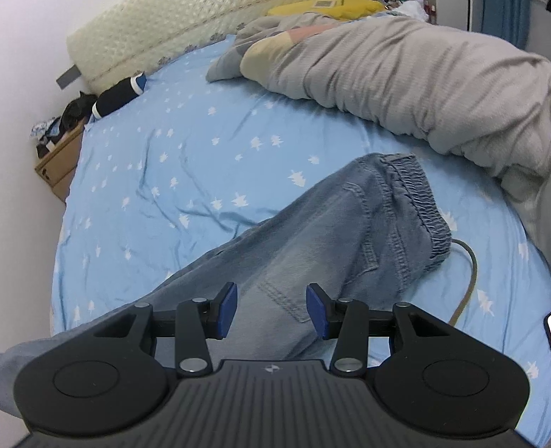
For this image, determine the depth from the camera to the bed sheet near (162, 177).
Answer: It's about 58.3 centimeters away.
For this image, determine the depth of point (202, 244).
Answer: It's about 44.1 centimeters away.
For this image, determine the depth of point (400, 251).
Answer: It's about 29.9 centimeters away.
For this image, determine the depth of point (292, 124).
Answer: It's about 56.1 centimeters away.
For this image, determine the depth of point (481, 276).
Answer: It's about 28.9 centimeters away.
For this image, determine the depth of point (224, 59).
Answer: It's about 69.1 centimeters away.
